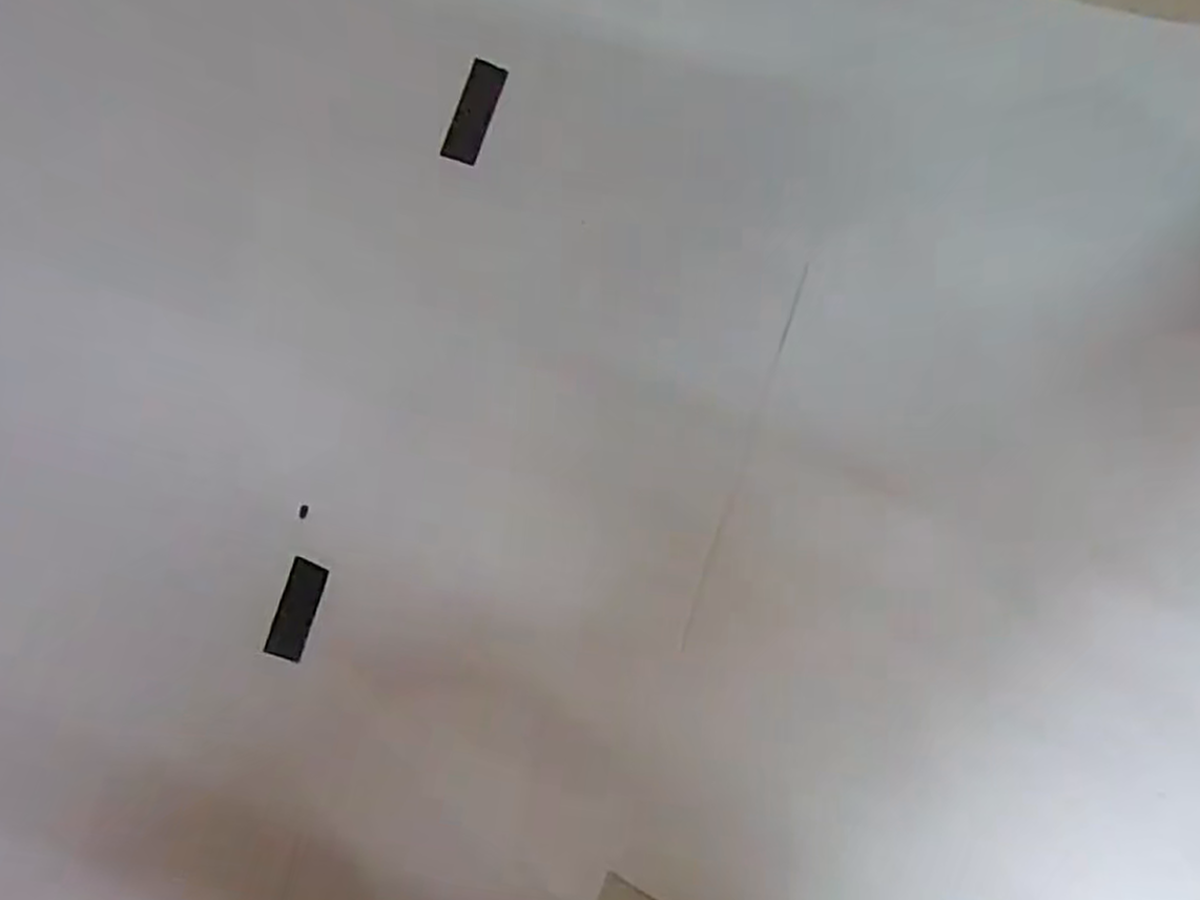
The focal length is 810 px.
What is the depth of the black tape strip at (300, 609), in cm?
49.4
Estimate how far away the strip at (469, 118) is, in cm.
51.9
